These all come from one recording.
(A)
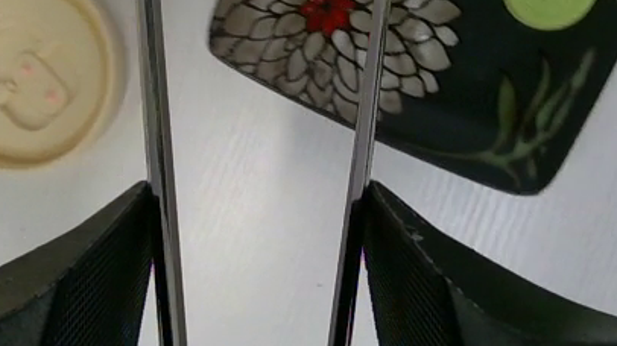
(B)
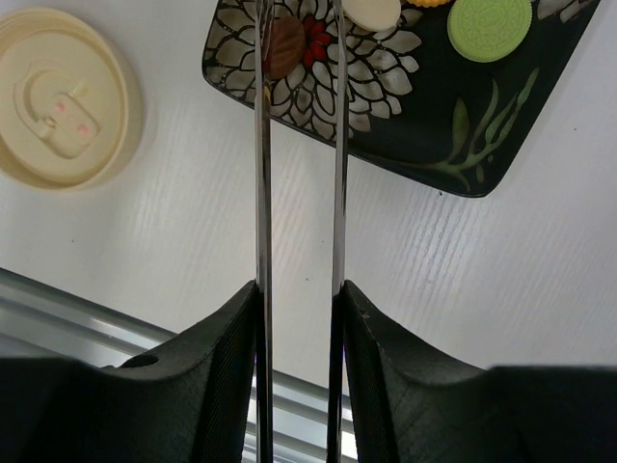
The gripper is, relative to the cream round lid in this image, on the right.
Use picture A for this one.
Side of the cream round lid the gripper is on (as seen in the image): right
